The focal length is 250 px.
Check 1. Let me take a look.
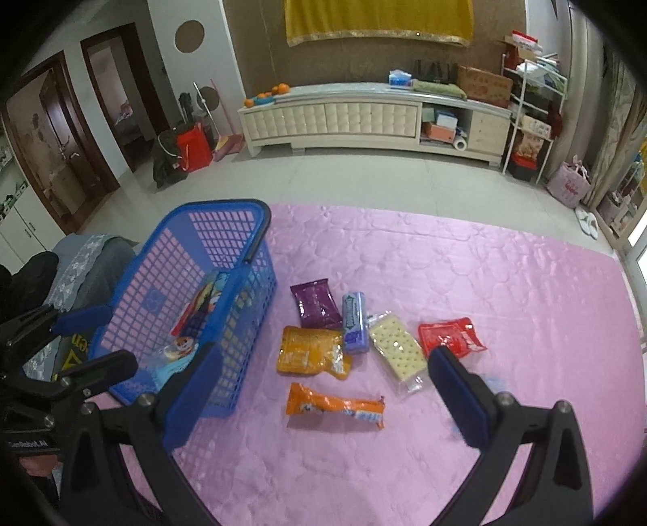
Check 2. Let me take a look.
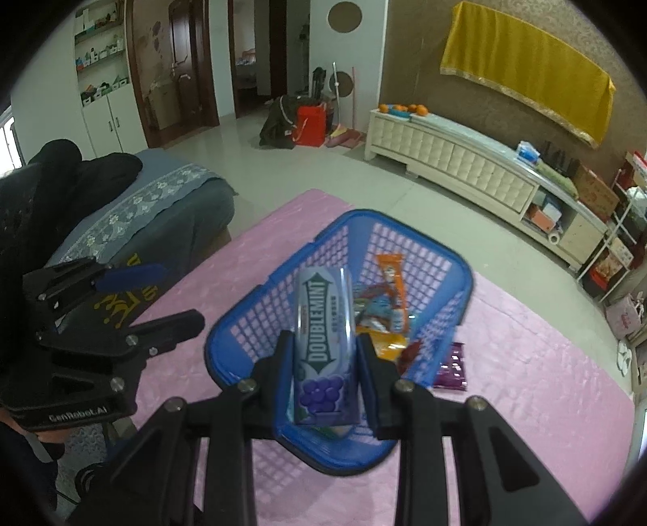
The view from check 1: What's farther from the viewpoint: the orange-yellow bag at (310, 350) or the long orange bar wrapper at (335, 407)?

the orange-yellow bag

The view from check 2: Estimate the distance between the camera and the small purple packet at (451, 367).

about 0.292 m

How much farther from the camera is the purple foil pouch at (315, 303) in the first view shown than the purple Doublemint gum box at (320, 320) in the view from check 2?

0.210 m

